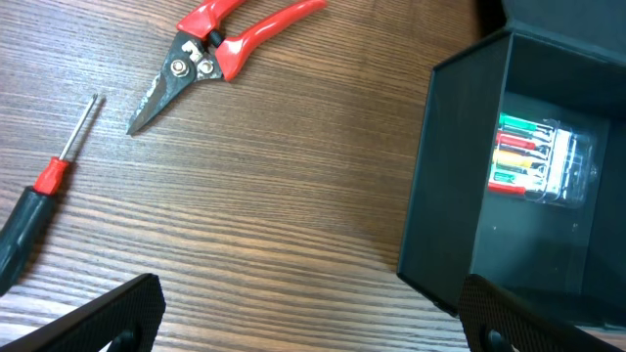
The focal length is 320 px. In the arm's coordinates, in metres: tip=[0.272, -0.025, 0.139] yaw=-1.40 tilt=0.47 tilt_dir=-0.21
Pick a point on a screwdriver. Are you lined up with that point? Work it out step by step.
Screwdriver: pixel (31, 214)
Spot straight below the gripper: (274, 215)
Offset right in the image ≈ -0.157 m
Offset up in the image ≈ 0.005 m
Image right, in the arm's axes = (cos(yaw), sin(yaw)) = (cos(-1.40), sin(-1.40)) = (0.170, -0.985)
Image up, in the arm's axes = (-sin(yaw), cos(yaw)) = (0.985, 0.170)
Move = offset right × image right + offset up × image up = -0.157 × (0.170, -0.985) + 0.005 × (0.985, 0.170) = (-0.022, 0.155) m
New position = tip + move = (0.272, -0.025) + (-0.022, 0.155) = (0.250, 0.130) m
Distance to move = √((-0.022)² + 0.155²) = 0.157 m
Lined up (within 0.02 m)? 0.157 ≥ 0.02, so no
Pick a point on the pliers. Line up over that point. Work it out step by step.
Pliers: pixel (192, 65)
Spot straight below the gripper: (274, 215)
Offset right in the image ≈ -0.060 m
Offset up in the image ≈ 0.108 m
Image right, in the arm's axes = (cos(yaw), sin(yaw)) = (cos(-1.40), sin(-1.40)) = (0.170, -0.985)
Image up, in the arm's axes = (-sin(yaw), cos(yaw)) = (0.985, 0.170)
Move = offset right × image right + offset up × image up = -0.060 × (0.170, -0.985) + 0.108 × (0.985, 0.170) = (0.096, 0.077) m
New position = tip + move = (0.272, -0.025) + (0.096, 0.077) = (0.368, 0.052) m
Distance to move = √(0.096² + 0.077²) = 0.123 m
Lined up already (within 0.02 m)? 0.123 ≥ 0.02, so no
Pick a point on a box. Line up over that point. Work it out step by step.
Box: pixel (542, 71)
Spot straight below the gripper: (274, 215)
Offset right in the image ≈ 0.194 m
Offset up in the image ≈ 0.111 m
Image right, in the arm's axes = (cos(yaw), sin(yaw)) = (cos(-1.40), sin(-1.40)) = (0.170, -0.985)
Image up, in the arm's axes = (-sin(yaw), cos(yaw)) = (0.985, 0.170)
Move = offset right × image right + offset up × image up = 0.194 × (0.170, -0.985) + 0.111 × (0.985, 0.170) = (0.142, -0.172) m
New position = tip + move = (0.272, -0.025) + (0.142, -0.172) = (0.414, -0.197) m
Distance to move = √(0.142² + (-0.172)²) = 0.223 m
Lined up already (within 0.02 m)? 0.223 ≥ 0.02, so no
